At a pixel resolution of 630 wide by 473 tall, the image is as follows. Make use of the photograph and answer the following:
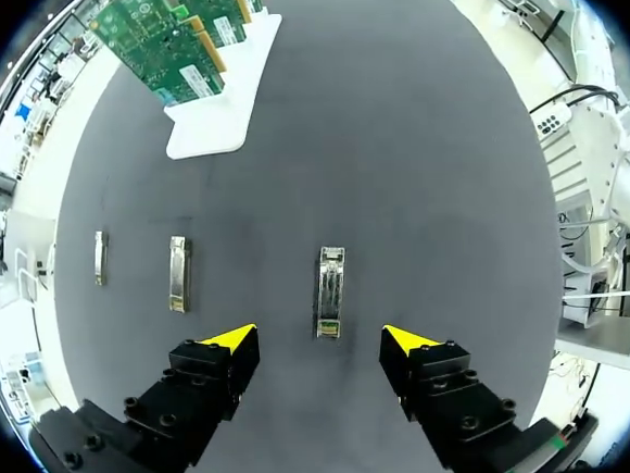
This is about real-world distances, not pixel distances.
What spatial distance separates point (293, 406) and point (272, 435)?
0.125 ft

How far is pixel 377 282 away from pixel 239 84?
209mm

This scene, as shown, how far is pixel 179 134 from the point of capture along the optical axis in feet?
0.564

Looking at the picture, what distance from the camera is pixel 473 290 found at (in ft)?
0.422

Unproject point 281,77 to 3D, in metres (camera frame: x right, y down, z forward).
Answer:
(-0.033, -0.149, 0.176)

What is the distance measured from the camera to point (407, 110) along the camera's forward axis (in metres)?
0.158

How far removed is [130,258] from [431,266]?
248 mm

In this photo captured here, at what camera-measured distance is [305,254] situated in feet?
0.477

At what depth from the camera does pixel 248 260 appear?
14.9 cm

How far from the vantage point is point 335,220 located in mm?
147

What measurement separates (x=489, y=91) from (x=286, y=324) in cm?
30.1

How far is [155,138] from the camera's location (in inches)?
7.11

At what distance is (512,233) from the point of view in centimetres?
13.2

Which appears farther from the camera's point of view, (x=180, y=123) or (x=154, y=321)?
(x=180, y=123)

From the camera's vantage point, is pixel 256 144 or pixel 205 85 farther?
pixel 256 144

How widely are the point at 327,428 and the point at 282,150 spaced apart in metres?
0.207

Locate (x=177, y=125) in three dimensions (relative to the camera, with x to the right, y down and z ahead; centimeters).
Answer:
(-13.4, -10.8, 17.4)

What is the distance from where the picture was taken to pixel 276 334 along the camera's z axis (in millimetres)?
138

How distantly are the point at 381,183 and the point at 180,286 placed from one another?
0.163 m

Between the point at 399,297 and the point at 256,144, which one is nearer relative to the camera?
the point at 399,297

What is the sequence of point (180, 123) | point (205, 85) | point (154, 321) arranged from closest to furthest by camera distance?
point (205, 85)
point (154, 321)
point (180, 123)

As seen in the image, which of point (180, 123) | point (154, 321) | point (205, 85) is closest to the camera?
point (205, 85)

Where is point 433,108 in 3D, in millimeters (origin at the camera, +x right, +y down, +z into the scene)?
(102, -113, 157)
